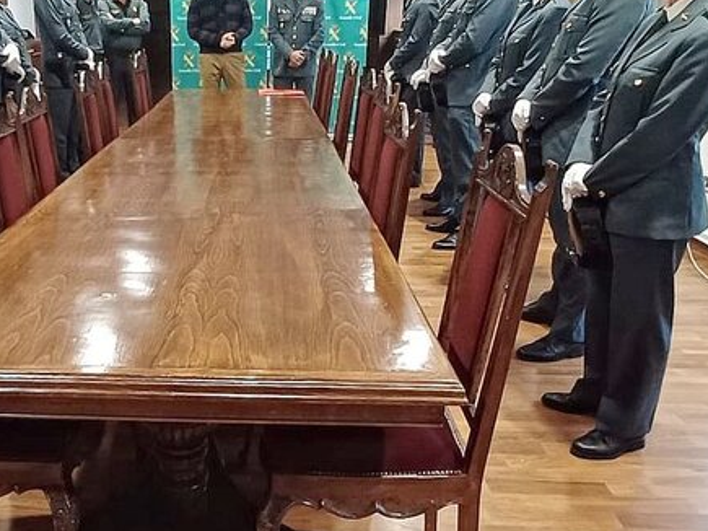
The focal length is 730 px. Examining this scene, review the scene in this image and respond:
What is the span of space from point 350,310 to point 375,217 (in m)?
1.06

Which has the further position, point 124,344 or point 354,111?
point 354,111

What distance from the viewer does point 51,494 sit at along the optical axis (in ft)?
4.48

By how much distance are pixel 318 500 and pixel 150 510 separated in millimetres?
642

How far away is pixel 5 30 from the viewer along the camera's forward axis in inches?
156

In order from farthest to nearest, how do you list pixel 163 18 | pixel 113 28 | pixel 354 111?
1. pixel 163 18
2. pixel 113 28
3. pixel 354 111

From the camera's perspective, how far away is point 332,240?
5.72ft

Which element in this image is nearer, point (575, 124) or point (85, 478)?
point (85, 478)

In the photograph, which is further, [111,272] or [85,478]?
[85,478]

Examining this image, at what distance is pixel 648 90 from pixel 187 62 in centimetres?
541

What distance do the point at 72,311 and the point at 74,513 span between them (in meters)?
0.42

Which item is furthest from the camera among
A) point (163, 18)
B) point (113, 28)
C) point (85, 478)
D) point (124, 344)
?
point (163, 18)

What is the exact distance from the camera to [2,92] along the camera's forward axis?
3858mm

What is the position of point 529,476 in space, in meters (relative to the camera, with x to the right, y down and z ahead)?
(0.47, 0.60, 2.23)

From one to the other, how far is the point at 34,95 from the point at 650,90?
191 cm

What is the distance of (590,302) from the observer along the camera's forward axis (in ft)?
8.28

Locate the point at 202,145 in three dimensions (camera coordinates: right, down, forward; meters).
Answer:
(-0.63, -0.49, 2.89)

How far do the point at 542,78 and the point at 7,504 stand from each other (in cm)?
248

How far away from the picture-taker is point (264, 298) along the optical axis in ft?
4.50

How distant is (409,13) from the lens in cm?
559

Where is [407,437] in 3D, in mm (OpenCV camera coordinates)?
(86, 329, 1468)

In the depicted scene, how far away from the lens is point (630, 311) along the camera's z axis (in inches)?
88.8

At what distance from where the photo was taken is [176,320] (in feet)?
4.11
